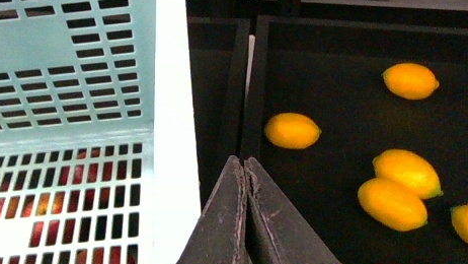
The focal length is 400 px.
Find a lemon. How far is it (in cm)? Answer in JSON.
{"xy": [410, 81], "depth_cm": 72.6}
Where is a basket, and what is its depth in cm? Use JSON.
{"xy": [37, 36], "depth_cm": 33.0}
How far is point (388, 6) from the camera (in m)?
0.870
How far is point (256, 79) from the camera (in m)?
0.697
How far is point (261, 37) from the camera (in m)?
0.797
